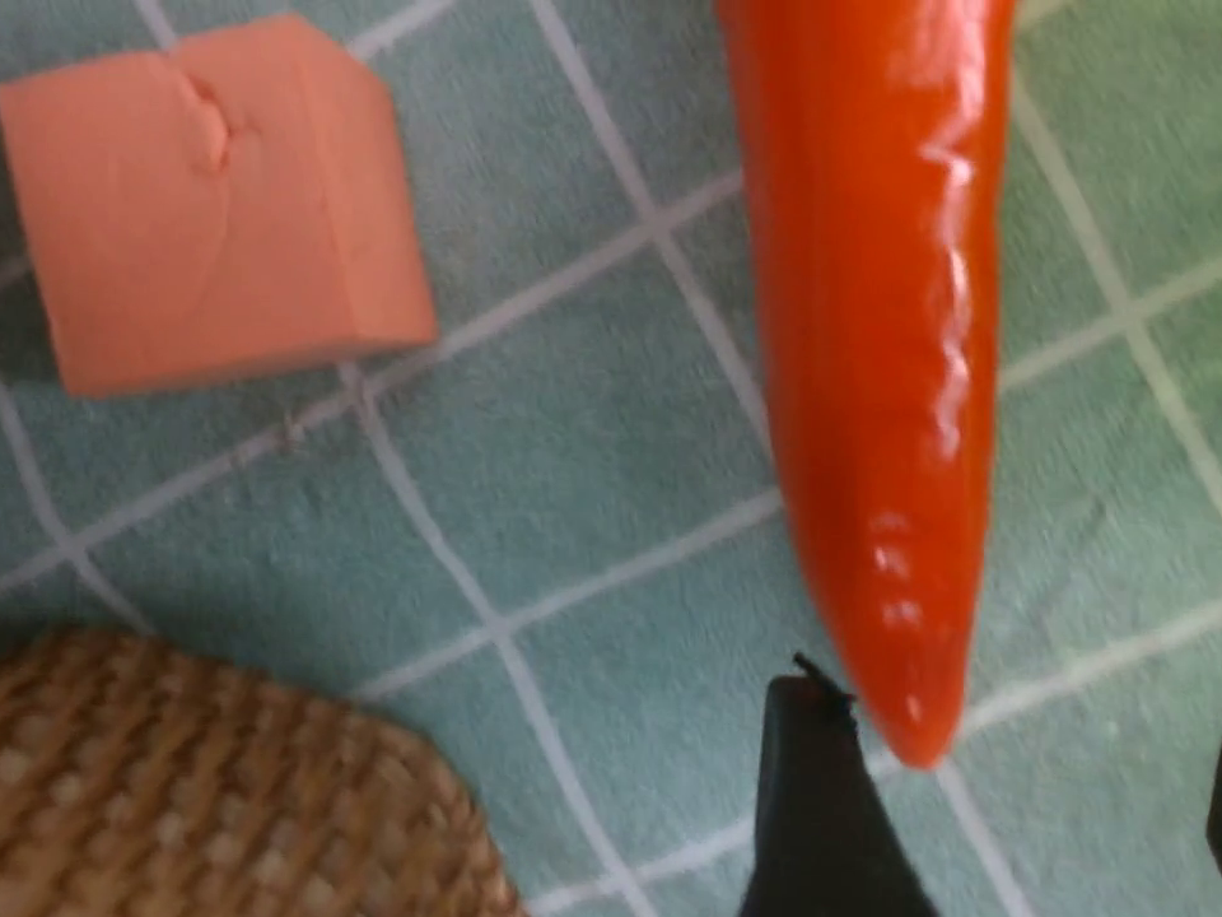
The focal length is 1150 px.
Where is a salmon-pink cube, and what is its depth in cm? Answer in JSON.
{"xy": [209, 203], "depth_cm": 13.5}
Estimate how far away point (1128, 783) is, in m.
0.165
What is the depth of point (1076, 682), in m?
0.164
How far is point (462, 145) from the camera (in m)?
0.173
